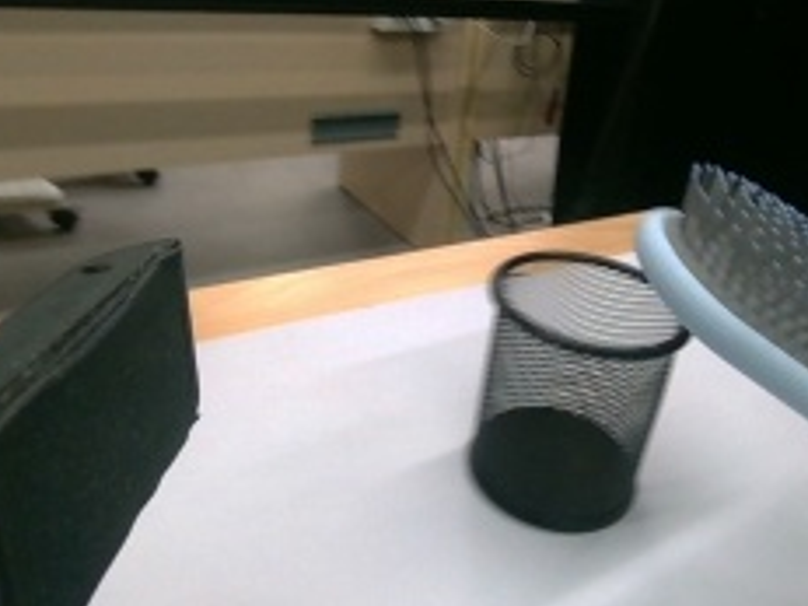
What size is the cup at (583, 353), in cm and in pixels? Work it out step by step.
Actual size ≈ 12.5 cm
Opposite edges: (561, 531), (596, 257)
Size in pixels = sqrt((596 - 561)^2 + (531 - 257)^2) = 276 px
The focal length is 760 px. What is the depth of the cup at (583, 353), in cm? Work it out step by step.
Depth = focal length * actual size / size in pixels = 760 * 12.5 / 276 = 34.4 cm
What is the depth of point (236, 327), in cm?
47.8
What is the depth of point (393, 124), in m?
1.684
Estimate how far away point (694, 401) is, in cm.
44.0
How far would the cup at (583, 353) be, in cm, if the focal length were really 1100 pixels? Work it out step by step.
Depth = focal length * actual size / size in pixels = 1100 * 12.5 / 276 = 49.8 cm
